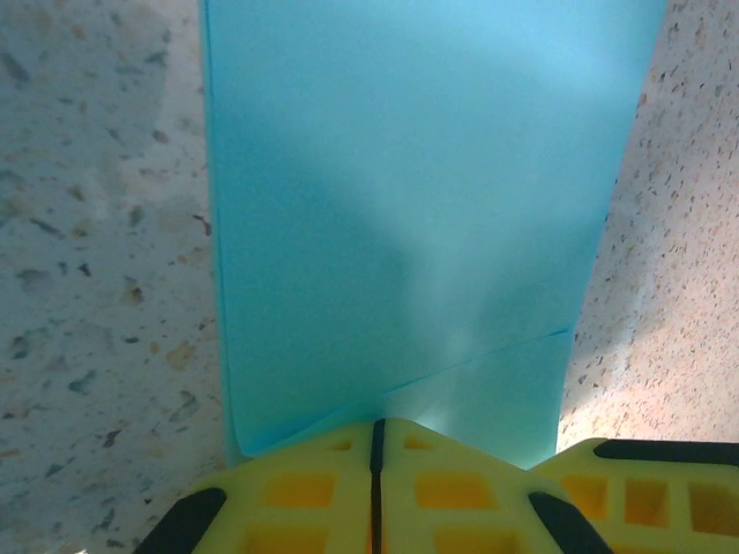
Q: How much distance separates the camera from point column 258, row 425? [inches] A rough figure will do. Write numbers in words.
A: three inches
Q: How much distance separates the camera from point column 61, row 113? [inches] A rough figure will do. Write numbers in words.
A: two inches
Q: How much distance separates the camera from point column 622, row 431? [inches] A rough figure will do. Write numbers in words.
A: seven inches
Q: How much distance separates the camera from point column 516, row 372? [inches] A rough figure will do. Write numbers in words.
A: five inches
